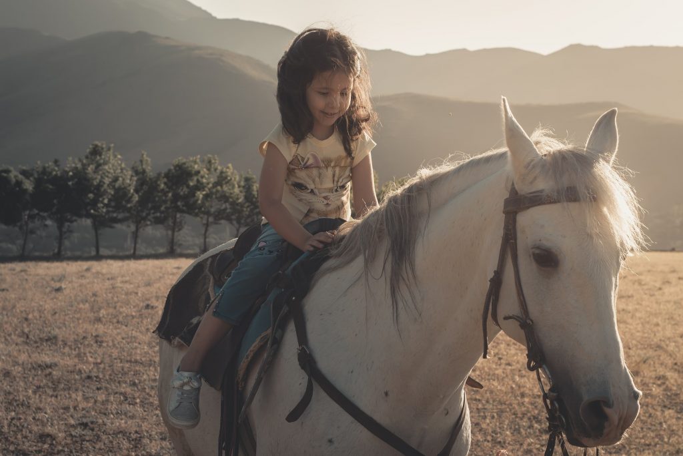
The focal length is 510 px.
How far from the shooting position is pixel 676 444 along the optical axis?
6219 mm

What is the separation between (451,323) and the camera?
2213mm

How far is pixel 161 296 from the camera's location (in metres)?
15.4

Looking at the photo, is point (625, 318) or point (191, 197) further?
point (191, 197)

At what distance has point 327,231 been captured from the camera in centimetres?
296

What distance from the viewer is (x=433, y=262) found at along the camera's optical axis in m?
2.27

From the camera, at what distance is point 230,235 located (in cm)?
6338

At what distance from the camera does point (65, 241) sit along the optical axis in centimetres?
5475

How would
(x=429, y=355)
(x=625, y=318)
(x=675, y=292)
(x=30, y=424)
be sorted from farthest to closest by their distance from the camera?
(x=675, y=292), (x=625, y=318), (x=30, y=424), (x=429, y=355)

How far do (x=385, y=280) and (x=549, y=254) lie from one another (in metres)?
0.84

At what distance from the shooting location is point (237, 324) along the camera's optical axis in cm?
300

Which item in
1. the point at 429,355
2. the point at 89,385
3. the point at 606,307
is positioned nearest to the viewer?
the point at 606,307

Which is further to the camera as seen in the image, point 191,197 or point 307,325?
point 191,197

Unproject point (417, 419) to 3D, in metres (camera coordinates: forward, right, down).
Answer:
(2.35, 0.36, 0.89)

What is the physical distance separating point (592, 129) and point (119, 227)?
224 feet

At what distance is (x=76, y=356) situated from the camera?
9250 mm

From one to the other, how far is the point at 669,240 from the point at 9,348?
2781 inches

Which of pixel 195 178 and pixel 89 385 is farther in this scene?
pixel 195 178

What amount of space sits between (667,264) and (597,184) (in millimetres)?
30248

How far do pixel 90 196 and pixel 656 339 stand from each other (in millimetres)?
38484

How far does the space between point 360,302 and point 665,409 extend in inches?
276

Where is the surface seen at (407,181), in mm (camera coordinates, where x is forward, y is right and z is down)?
(2572, 335, -234)

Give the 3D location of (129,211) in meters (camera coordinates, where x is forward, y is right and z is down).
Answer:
(40.69, -17.11, -1.34)
